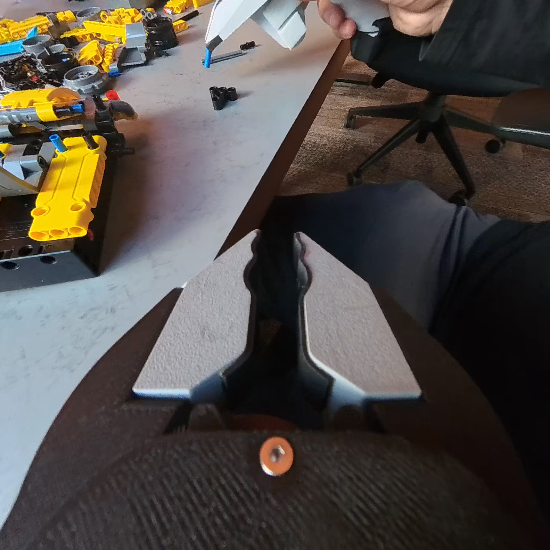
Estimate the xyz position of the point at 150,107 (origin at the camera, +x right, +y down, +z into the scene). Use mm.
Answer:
(-108, -147, 237)

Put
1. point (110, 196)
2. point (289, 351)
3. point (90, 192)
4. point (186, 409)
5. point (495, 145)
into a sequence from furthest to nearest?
1. point (495, 145)
2. point (289, 351)
3. point (110, 196)
4. point (90, 192)
5. point (186, 409)

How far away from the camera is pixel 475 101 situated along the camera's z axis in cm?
130.7

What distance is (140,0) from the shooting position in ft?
1.125

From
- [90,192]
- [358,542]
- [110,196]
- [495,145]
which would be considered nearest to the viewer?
[358,542]

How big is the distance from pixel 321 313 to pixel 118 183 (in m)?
0.176

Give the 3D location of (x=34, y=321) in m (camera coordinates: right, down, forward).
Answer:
(-0.118, 0.022, 0.141)

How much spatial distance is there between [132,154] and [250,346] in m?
0.195

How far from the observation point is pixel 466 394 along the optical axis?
0.211 ft

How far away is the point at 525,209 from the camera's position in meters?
0.979

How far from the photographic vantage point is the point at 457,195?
3.206 ft

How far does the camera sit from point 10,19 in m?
0.371

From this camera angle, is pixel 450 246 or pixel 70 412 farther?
pixel 450 246

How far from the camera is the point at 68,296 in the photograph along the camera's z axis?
14.7cm

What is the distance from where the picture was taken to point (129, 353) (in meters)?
0.074

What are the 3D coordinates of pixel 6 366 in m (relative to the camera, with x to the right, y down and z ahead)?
(-0.121, 0.040, 0.131)

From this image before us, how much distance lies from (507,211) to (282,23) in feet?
3.708

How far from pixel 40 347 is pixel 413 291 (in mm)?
243

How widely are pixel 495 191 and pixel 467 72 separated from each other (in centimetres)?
52.1

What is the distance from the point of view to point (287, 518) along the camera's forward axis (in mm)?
45

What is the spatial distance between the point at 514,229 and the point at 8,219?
1.169 feet

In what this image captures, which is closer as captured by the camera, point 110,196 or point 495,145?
point 110,196
